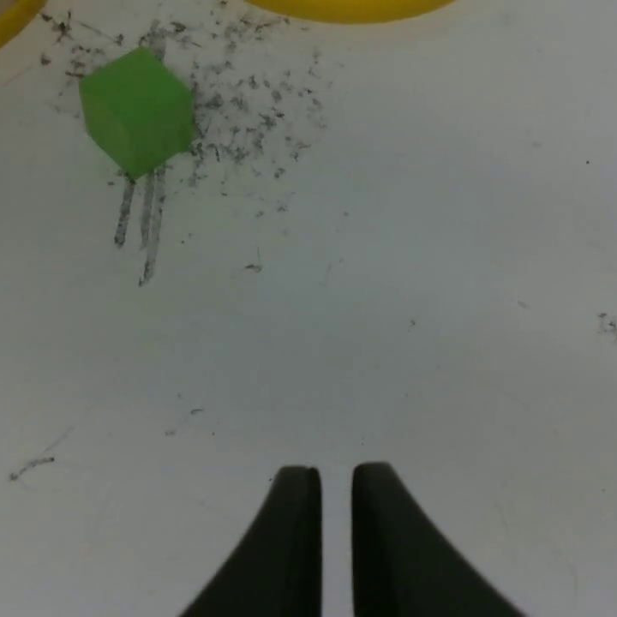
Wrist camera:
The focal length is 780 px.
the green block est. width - 4.9 centimetres
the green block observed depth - 32.3 centimetres
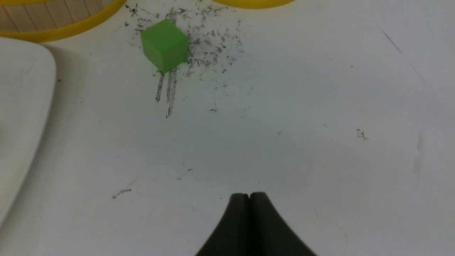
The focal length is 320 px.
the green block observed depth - 32.3 centimetres
